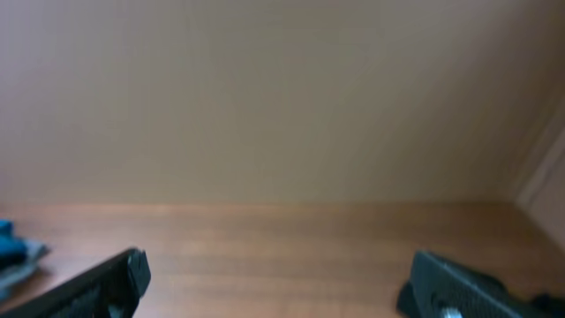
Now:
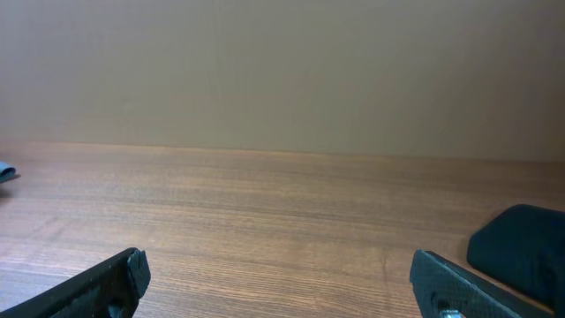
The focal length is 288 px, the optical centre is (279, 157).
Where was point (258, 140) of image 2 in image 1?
[245, 196]
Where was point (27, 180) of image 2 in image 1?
[57, 255]
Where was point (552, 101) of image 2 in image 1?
[468, 163]
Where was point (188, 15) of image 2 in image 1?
[179, 110]
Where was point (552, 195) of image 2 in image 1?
[464, 240]
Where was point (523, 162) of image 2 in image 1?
[452, 203]
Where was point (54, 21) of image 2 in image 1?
[59, 115]
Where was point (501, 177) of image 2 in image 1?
[433, 222]
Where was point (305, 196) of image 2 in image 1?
[287, 255]
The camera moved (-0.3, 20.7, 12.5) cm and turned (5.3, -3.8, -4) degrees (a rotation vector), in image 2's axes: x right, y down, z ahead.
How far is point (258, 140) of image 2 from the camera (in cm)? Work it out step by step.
Match in image 1: (245, 196)
Lens distortion: small
Without the rotation = (245, 196) rotated by (-5.3, 3.8, 4) degrees = (260, 221)
Disparity in y = 221 - 140 = 81 px
Pixels from centre = 221 - 157 = 64 px
Depth = (focal length × move down - pixels from centre × move ahead) / disparity = (288 × 20.7 - 64 × 12.5) / 81 = (5961.6 - 800) / 81 = 5161.6 / 81 = 63.7 cm
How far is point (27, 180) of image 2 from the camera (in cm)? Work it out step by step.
Match in image 1: (57, 255)
Lens distortion: small
Without the rotation = (57, 255) rotated by (-5.3, 3.8, 4) degrees = (72, 265)
Disparity in y = 265 - 180 = 85 px
Pixels from centre = 265 - 157 = 108 px
Depth = (focal length × move down - pixels from centre × move ahead) / disparity = (288 × 20.7 - 108 × 12.5) / 85 = (5961.6 - 1350) / 85 = 4611.6 / 85 = 54.3 cm
